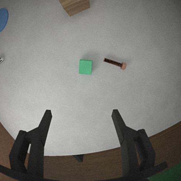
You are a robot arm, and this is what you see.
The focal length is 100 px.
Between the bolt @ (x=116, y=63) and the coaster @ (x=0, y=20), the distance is 398 millimetres.
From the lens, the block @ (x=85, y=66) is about 224 millimetres away.
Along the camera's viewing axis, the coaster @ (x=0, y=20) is 174 millimetres out.
